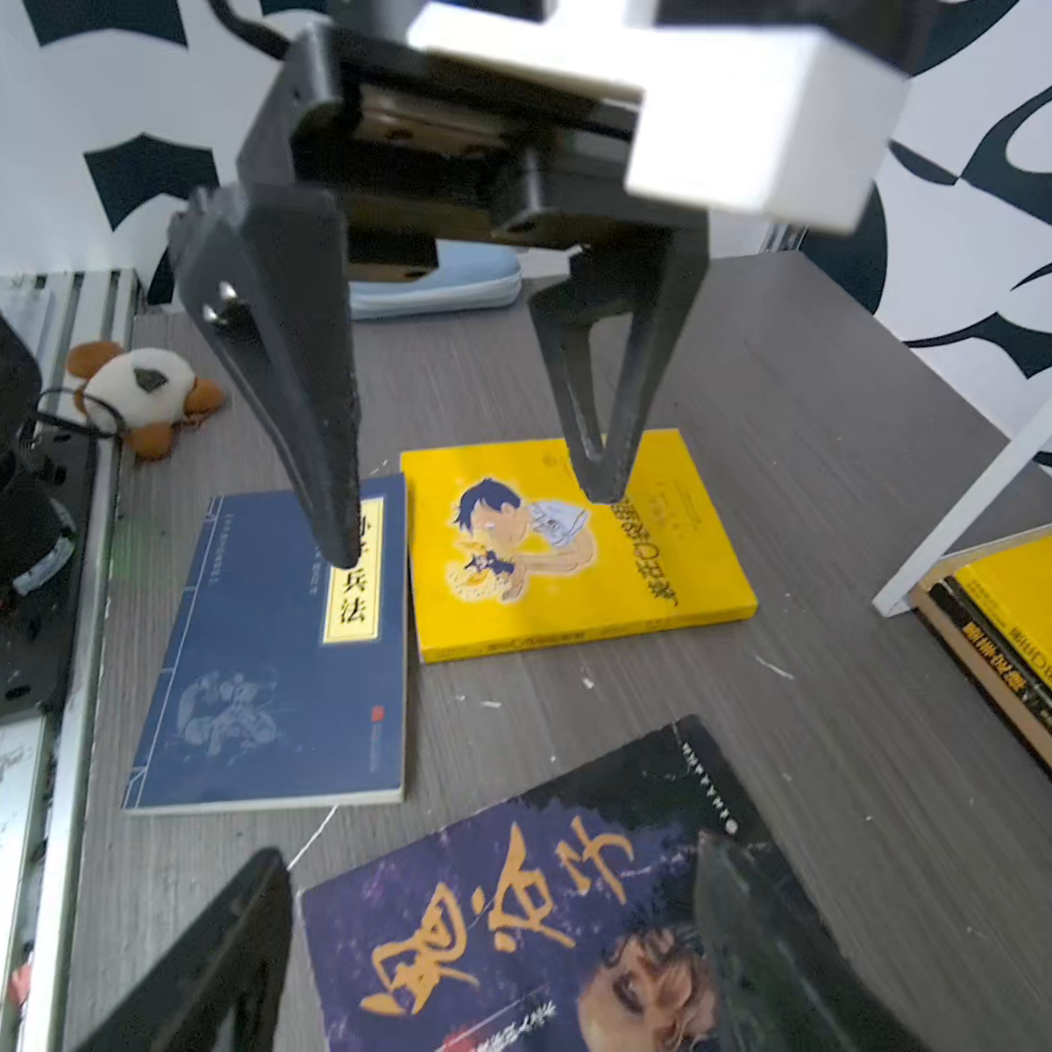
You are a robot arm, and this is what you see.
**Seen from the reverse side of a transparent slide of this photo, which side of the yellow book at pixel (540, 567) is the navy book at pixel (283, 681) on: right or left?
(A) left
(B) right**
B

**If you tore the picture into two strips with a vertical tear separating the navy book at pixel (283, 681) from the dark book at pixel (1020, 673), which strip would the navy book at pixel (283, 681) be on, the left or right strip?
(A) left
(B) right**
A

**Tap the dark book at pixel (1020, 673) on its side nearest the yellow book at pixel (540, 567). Does it scoot left or right as the camera sees it?
(A) right
(B) left**
A

